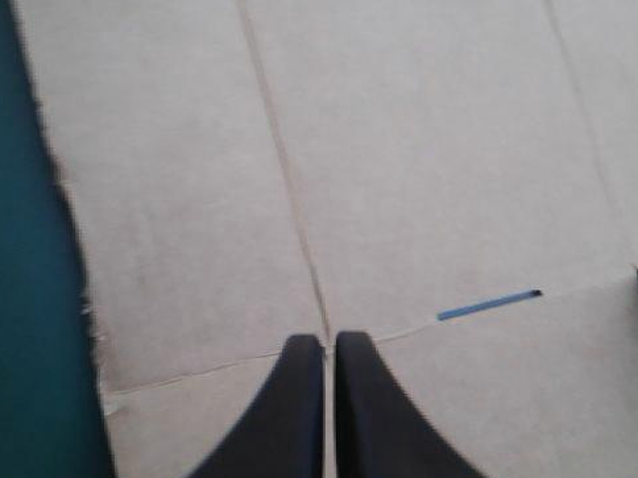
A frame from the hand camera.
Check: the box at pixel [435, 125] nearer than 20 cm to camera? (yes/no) No.
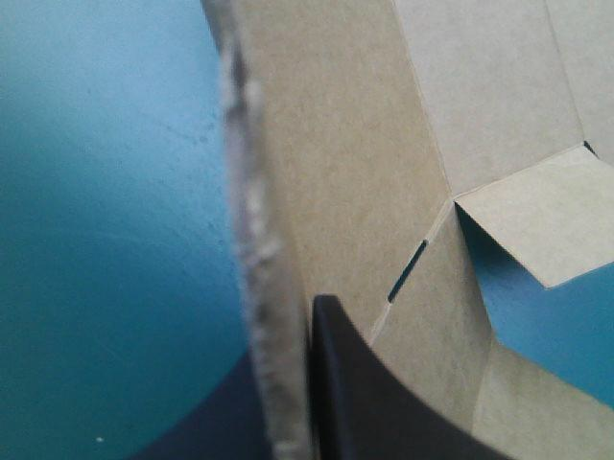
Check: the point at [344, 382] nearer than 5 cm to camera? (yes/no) No.
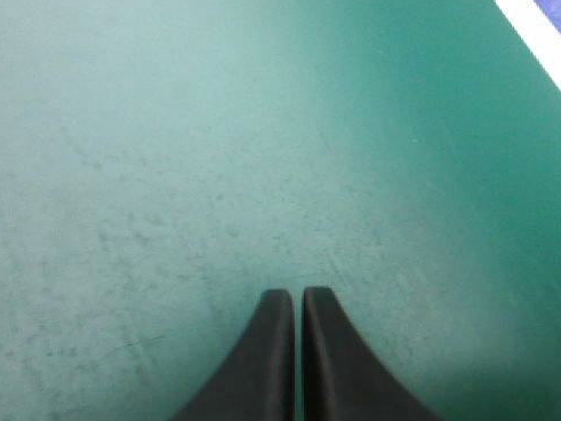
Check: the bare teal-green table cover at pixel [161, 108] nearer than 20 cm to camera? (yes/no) No.
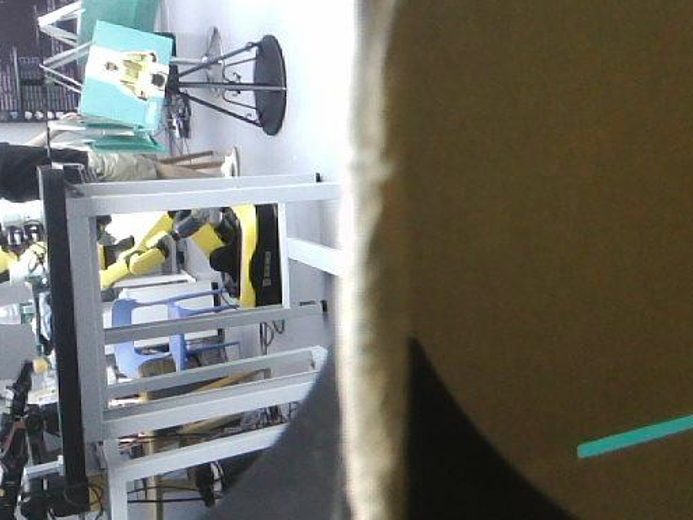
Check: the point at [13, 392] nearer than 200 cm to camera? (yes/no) No.
